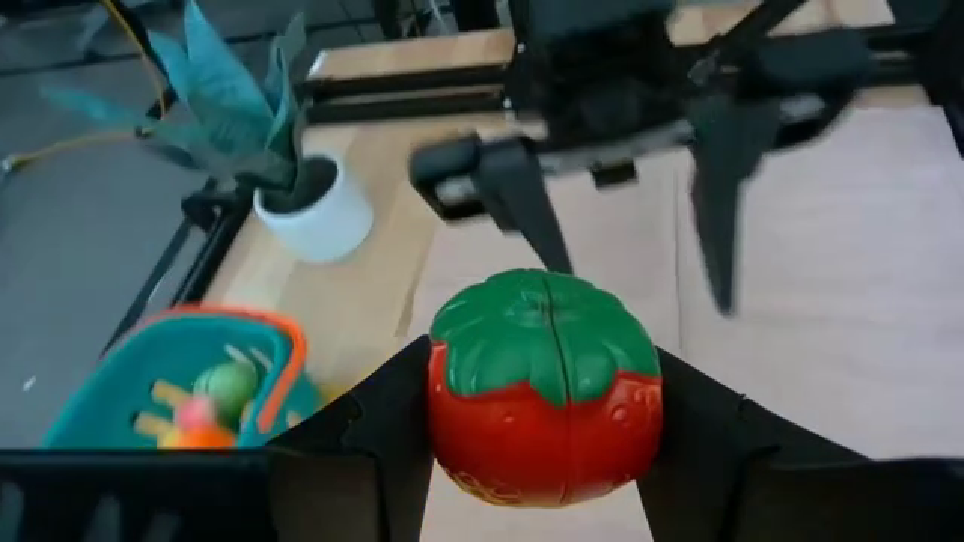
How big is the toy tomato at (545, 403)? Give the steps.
Actual size ≈ 4.0 cm
Edge pixels: (545, 273), (545, 505)
Size in pixels = 505 - 273 = 232 px
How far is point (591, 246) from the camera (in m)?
0.45
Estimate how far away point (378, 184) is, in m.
0.56
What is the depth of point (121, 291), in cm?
186.9
